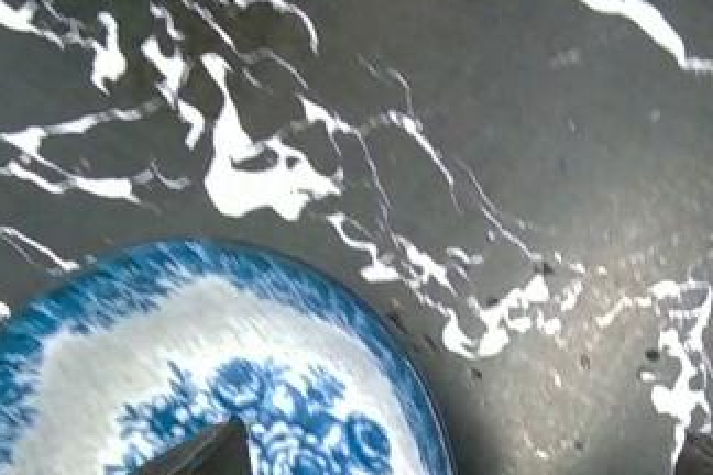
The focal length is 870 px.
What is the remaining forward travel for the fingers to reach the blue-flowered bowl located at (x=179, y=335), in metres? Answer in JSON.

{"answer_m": 0.055}

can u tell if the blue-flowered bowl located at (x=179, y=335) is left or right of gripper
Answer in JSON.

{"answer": "left"}

